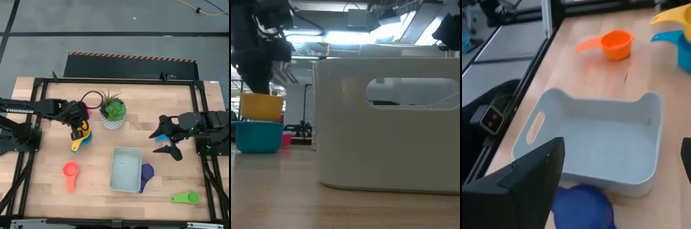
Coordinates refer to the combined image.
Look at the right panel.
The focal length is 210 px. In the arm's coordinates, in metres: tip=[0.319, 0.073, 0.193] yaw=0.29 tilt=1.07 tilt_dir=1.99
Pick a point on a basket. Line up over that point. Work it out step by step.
Basket: pixel (593, 141)
Spot straight below the gripper: (649, 227)
Gap right in the picture: about -0.079 m
Gap up in the picture: about 0.134 m
Picture right, in the arm's axes = (cos(yaw), sin(yaw)) = (cos(0.29), sin(0.29)) = (0.958, 0.286)
Picture up, in the arm's axes = (-sin(yaw), cos(yaw)) = (-0.286, 0.958)
Move = gap right * picture right + gap up * picture up = -0.079 * (0.958, 0.286) + 0.134 * (-0.286, 0.958) = (-0.114, 0.106) m
New position = tip + move = (0.319, 0.073) + (-0.114, 0.106) = (0.205, 0.179) m
Length of the move = sqrt((-0.114)^2 + 0.106^2) = 0.156 m
Already lined up (within 0.02 m)? 0.156 >= 0.02, so no
